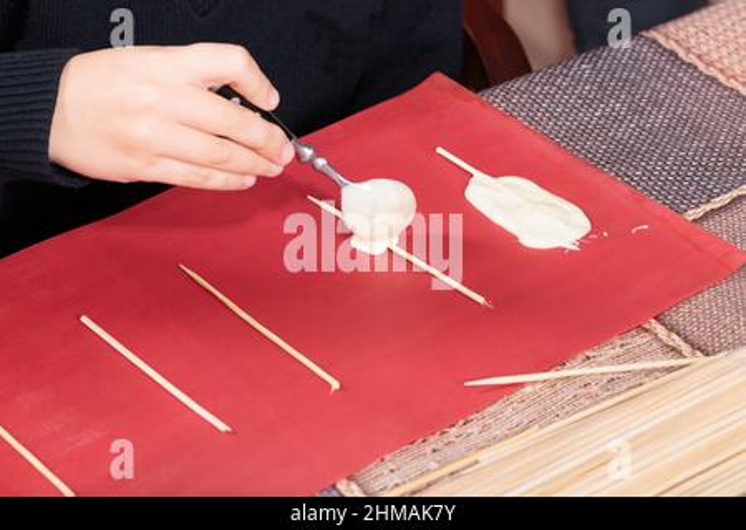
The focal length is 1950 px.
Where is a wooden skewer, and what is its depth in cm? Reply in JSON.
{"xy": [584, 371], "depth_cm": 75.2}
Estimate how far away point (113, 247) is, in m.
0.825
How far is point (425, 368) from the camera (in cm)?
75.6
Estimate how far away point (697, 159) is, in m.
0.866
